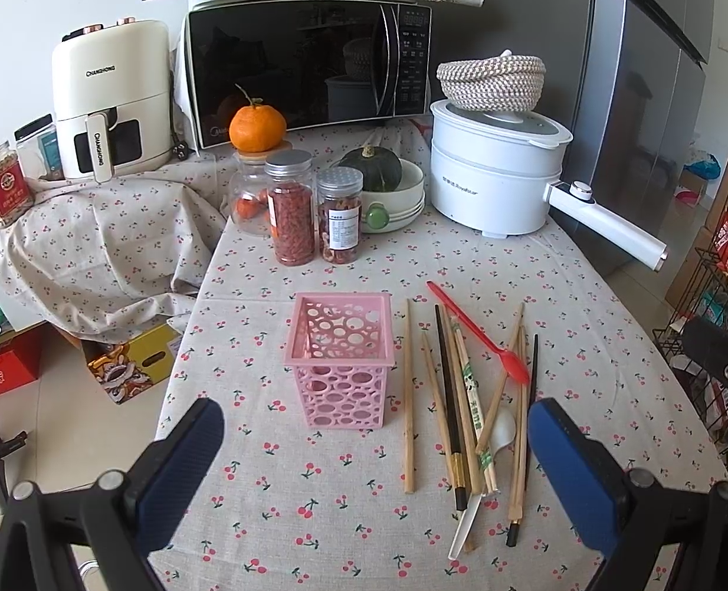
Query: Could you estimate how far the spot at pixel (79, 452) is from the camera?
Result: 21.0 inches
Query: Can you see whether the spot at pixel (440, 265) or the spot at pixel (402, 314) is farther from the camera?
Result: The spot at pixel (440, 265)
Query: What's the depth to the spot at pixel (175, 485)?
Result: 2.9 inches
Query: Depth reading at the spot at pixel (73, 276)?
Result: 19.7 inches
Query: Estimate the camera's range to the spot at pixel (360, 194).
Result: 17.7 inches
Query: Compute the depth of the spot at pixel (598, 338) in camera coordinates.
Result: 15.3 inches
